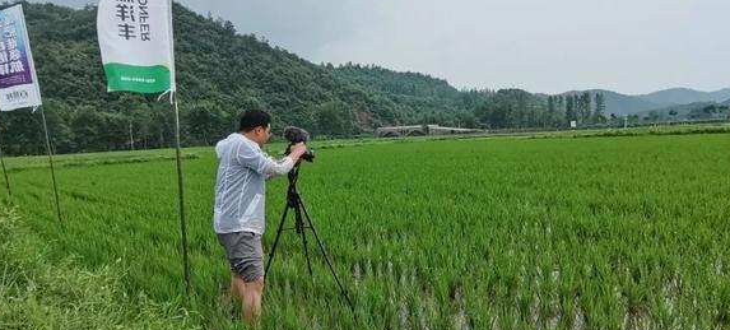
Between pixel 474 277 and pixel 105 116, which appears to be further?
pixel 105 116

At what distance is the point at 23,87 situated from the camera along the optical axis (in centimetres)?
699

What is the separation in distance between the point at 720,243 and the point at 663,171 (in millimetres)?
6450

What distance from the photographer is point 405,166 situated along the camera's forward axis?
48.3 feet

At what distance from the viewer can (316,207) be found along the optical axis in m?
7.46

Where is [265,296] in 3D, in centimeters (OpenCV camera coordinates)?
(-73, 97, 372)

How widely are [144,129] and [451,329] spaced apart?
4565 cm

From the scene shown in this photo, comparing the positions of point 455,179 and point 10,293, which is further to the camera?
point 455,179

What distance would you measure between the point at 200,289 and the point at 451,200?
434 cm

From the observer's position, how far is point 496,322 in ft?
9.63

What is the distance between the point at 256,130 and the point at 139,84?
37.5 inches

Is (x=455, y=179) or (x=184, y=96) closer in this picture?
(x=455, y=179)

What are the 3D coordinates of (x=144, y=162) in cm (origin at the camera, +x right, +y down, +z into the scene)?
(-1014, -11, 2358)

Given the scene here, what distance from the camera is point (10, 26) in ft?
22.9

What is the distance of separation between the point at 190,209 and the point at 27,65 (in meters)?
2.88

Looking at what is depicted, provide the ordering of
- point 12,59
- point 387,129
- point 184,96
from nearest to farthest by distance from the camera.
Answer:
point 12,59
point 184,96
point 387,129

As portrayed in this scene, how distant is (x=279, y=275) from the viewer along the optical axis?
422cm

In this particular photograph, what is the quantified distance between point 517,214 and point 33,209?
8.32 meters

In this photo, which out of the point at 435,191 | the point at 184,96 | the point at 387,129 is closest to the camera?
the point at 435,191

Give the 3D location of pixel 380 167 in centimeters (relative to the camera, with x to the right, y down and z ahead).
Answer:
(46, 8, 1475)

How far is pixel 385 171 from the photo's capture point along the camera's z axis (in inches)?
523

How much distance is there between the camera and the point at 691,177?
28.4 feet

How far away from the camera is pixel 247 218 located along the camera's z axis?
304 centimetres
